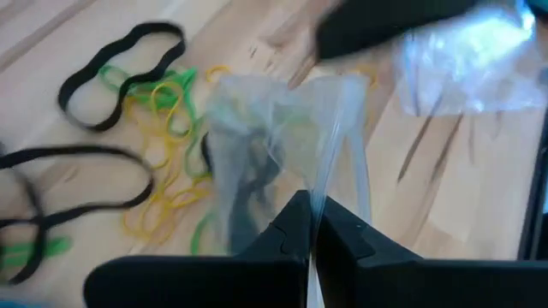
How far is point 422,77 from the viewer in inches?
13.37

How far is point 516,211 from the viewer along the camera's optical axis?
0.971 feet

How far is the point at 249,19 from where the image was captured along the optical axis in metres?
0.329

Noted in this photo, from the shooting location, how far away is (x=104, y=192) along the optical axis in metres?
0.236

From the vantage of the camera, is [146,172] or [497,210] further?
[497,210]

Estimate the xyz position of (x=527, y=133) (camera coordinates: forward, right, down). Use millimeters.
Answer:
(337, 308, -28)

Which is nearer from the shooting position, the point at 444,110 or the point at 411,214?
the point at 411,214

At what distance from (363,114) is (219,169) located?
168mm

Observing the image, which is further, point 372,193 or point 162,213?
point 372,193

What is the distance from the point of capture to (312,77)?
0.314 m

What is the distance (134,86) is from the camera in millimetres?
268

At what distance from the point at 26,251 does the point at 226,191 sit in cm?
15.8

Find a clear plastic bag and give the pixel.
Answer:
(282, 128)

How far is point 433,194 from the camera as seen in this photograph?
0.943 ft

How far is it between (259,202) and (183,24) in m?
0.219

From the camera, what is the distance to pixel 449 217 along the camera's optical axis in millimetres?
281

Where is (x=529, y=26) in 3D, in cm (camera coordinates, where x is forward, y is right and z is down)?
(39.0, 35.8, -18.4)

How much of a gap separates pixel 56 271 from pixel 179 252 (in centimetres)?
9.1
